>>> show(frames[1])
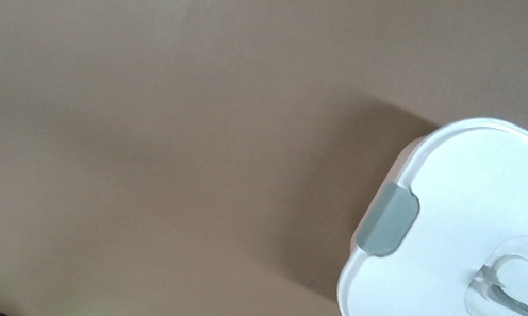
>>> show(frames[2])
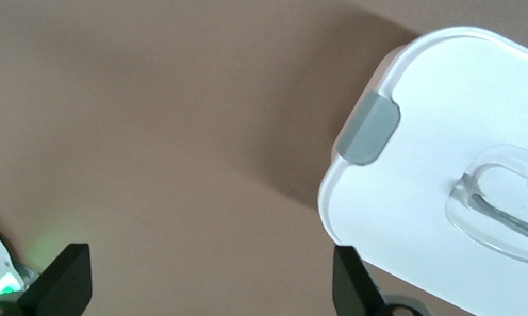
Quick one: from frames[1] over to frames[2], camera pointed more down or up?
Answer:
down
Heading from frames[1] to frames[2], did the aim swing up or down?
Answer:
down
